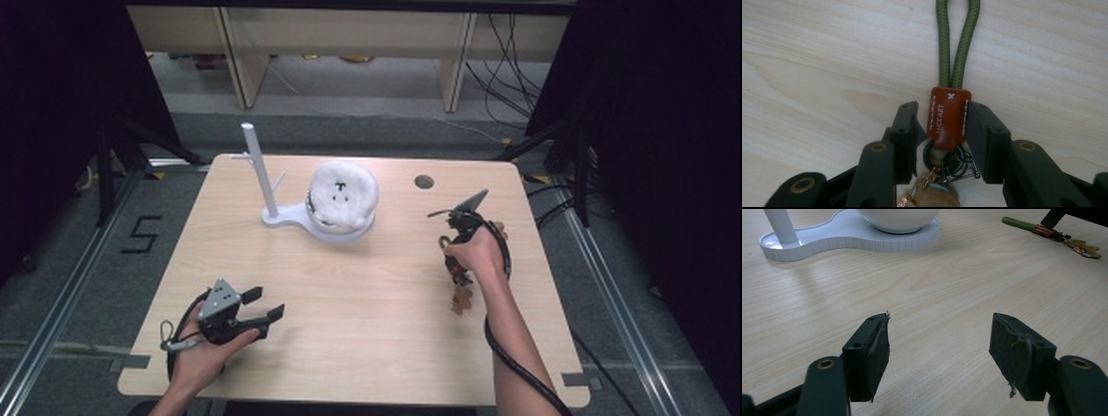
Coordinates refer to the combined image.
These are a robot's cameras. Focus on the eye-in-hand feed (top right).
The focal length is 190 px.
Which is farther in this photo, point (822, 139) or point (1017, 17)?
point (822, 139)

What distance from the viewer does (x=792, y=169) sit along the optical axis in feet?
0.471

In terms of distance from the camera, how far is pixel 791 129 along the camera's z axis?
0.139 m

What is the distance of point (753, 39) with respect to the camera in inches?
5.22

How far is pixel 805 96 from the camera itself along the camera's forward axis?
13.5 cm

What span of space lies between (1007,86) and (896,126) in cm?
8.2

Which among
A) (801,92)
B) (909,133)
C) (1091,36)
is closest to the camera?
(909,133)

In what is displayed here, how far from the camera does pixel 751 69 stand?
0.446 ft

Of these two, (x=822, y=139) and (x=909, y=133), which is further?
(x=822, y=139)

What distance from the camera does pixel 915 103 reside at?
0.122 m

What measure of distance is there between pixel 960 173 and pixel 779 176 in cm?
13.9

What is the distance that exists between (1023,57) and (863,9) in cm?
10.8

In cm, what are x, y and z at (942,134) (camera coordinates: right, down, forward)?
(1.1, 2.0, 11.8)

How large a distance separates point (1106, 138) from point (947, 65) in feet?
0.372

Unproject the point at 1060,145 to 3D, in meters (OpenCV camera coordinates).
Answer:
(0.091, 0.028, 0.124)

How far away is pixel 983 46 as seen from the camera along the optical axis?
0.395ft

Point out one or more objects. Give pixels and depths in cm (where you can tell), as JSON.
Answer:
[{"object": "green braided-cord keychain", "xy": [963, 47]}, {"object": "light wood tabletop", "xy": [820, 65], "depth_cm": 13.1}]

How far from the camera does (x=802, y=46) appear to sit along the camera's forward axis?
13.0 cm
